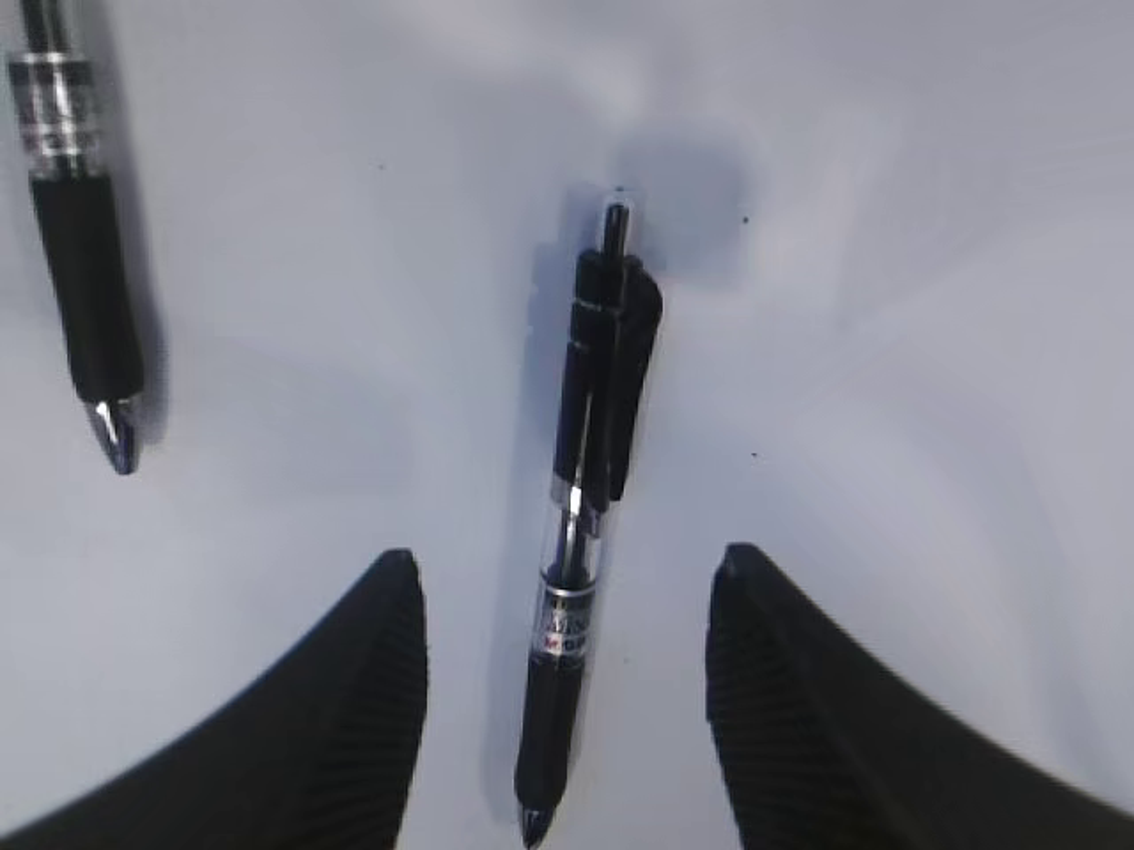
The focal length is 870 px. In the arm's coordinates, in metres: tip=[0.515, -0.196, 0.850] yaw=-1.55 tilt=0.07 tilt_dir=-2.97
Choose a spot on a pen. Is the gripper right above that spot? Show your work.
Pen: pixel (615, 310)
Spot straight below the gripper: (555, 417)
Offset right in the image ≈ 0.010 m
Offset up in the image ≈ 0.021 m
Image right, in the arm's axes = (cos(yaw), sin(yaw)) = (cos(-1.55), sin(-1.55)) = (0.021, -1.000)
Image up, in the arm's axes = (-sin(yaw), cos(yaw)) = (1.000, 0.021)
Move = offset right * image right + offset up * image up = 0.010 * (0.021, -1.000) + 0.021 * (1.000, 0.021) = (0.021, -0.010) m
New position = tip + move = (0.515, -0.196) + (0.021, -0.010) = (0.536, -0.206) m
Distance to move = sqrt(0.021^2 + (-0.010)^2) = 0.023 m
Lined up (within 0.02 m)? 0.023 >= 0.02, so no
